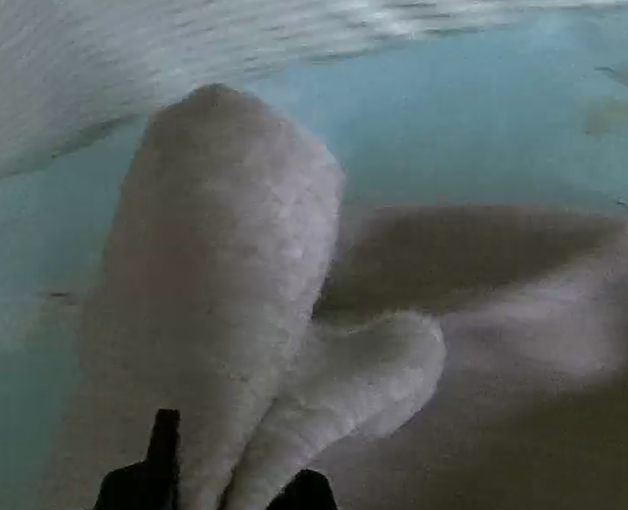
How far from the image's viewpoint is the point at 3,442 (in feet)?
0.992

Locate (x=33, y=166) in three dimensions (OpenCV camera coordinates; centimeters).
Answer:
(-25.5, -8.6, 43.4)

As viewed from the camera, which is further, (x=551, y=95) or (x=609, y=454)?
(x=551, y=95)

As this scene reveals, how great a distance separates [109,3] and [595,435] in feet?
1.180

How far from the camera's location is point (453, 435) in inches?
6.03

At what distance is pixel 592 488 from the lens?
0.127 metres

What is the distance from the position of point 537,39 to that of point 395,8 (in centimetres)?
8.5

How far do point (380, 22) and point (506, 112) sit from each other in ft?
0.338

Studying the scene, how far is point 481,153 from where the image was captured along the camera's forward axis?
23.5cm

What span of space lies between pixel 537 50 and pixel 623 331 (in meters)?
0.161

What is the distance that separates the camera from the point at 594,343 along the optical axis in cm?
14.8

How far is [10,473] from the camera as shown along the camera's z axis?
280mm

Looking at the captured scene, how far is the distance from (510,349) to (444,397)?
2.6 centimetres

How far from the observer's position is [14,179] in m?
0.455

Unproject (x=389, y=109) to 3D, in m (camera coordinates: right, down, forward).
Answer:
(0.042, -0.078, 0.275)

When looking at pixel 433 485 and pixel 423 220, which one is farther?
pixel 423 220

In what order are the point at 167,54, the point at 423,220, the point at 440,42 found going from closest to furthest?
the point at 423,220 → the point at 440,42 → the point at 167,54

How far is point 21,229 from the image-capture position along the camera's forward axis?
42.3 cm

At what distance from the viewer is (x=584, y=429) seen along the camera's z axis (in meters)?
0.137

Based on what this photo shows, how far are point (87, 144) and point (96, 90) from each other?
0.047 metres

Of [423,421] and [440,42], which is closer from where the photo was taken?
[423,421]

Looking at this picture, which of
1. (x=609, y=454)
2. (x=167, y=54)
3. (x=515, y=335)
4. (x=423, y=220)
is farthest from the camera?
(x=167, y=54)

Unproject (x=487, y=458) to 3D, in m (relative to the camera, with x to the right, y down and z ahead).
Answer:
(0.054, 0.059, 0.146)
